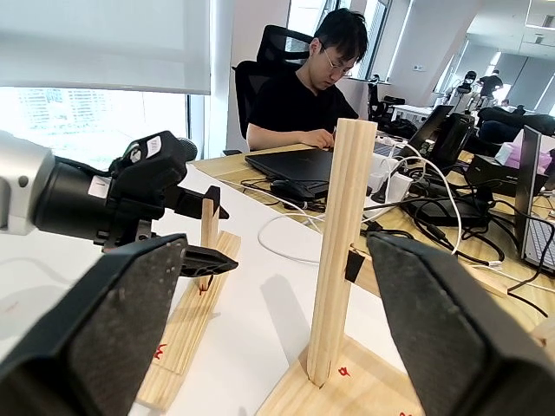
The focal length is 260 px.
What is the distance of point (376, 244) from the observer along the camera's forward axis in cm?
9.3

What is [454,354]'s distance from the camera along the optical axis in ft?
0.181

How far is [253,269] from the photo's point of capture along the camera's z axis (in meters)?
0.373

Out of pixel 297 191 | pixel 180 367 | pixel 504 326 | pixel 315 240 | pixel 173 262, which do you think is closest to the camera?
pixel 504 326

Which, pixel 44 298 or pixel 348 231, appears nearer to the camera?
pixel 348 231

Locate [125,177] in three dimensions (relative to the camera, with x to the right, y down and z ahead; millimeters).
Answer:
(-99, -30, 173)

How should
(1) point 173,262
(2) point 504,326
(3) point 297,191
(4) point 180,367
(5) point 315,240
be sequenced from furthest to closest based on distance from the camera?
(3) point 297,191, (5) point 315,240, (4) point 180,367, (1) point 173,262, (2) point 504,326

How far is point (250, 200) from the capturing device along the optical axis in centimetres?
54.9

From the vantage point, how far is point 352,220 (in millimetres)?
194

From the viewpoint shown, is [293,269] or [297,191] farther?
[297,191]

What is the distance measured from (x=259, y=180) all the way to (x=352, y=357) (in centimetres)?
48.5

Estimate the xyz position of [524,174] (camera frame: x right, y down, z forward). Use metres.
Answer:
(0.564, -0.111, 0.598)

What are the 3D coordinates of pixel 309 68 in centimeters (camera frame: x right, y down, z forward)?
(13.2, -63.5, 108.4)

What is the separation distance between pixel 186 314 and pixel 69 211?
0.525 ft

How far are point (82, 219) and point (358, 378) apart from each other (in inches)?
10.06

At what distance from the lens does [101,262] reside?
6.8 centimetres

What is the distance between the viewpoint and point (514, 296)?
0.420m

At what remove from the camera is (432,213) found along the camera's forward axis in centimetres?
60.2

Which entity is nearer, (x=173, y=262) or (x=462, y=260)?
(x=173, y=262)

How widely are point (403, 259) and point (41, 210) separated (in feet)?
0.694

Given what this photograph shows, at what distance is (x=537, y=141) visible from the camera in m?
0.471

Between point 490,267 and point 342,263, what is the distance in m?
0.457

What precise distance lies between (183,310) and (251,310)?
76 millimetres
